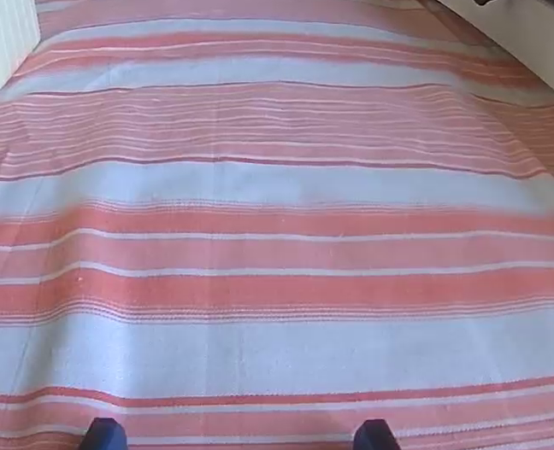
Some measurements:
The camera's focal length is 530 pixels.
How far apart are the striped tablecloth at (331, 230) and point (309, 363) in real space, point to point?
Options: 12.6 cm | 5.8 cm
-> 5.8 cm
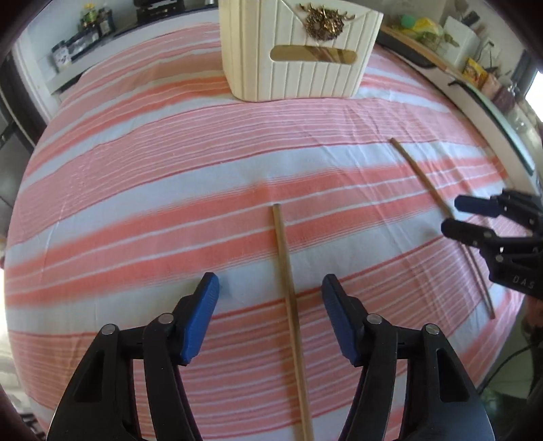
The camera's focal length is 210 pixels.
How far apart are the counter at (142, 163) and the cream utensil holder at (299, 57) in real space, point to point?
Options: 17.4 cm | 34.8 cm | 8.7 cm
-> 17.4 cm
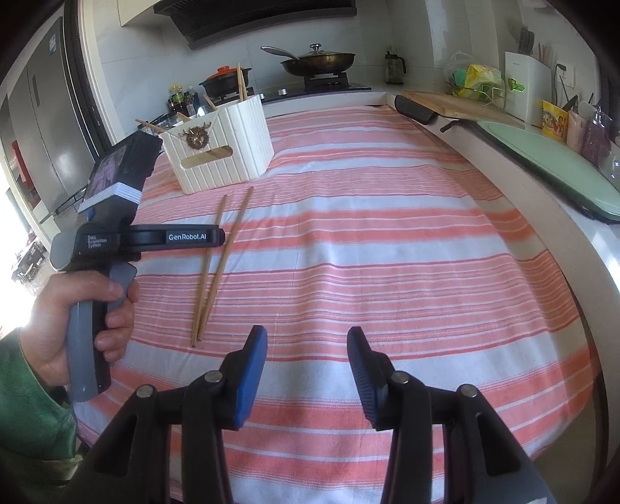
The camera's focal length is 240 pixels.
How far apart are point (477, 290) and the chopsticks at (221, 263) in real space, point to point?
Options: 6.3 cm | 12.1 cm | 23.2 cm
-> 23.2 cm
